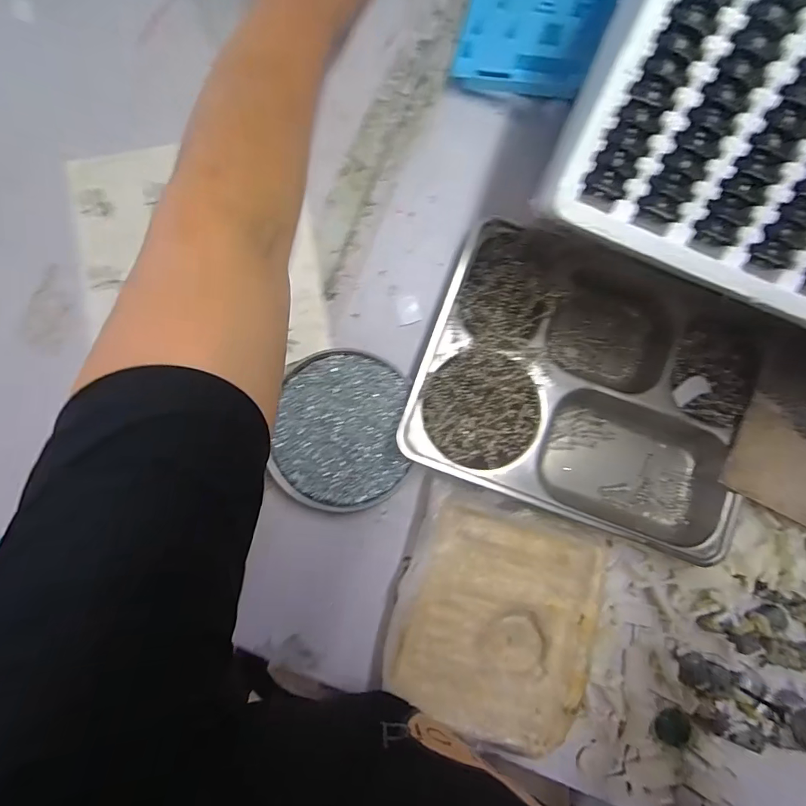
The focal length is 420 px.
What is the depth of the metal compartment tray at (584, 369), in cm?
35.7
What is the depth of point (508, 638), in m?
0.339
